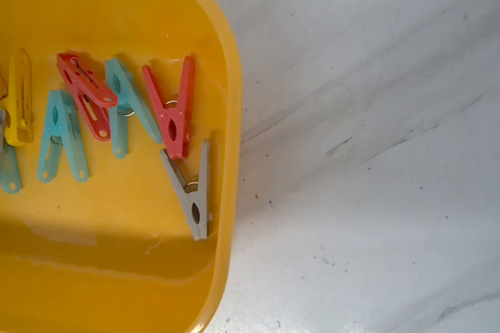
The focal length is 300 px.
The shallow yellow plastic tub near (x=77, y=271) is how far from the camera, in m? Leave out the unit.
0.205

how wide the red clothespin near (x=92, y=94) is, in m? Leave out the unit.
0.022

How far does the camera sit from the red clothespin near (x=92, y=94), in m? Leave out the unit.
0.182

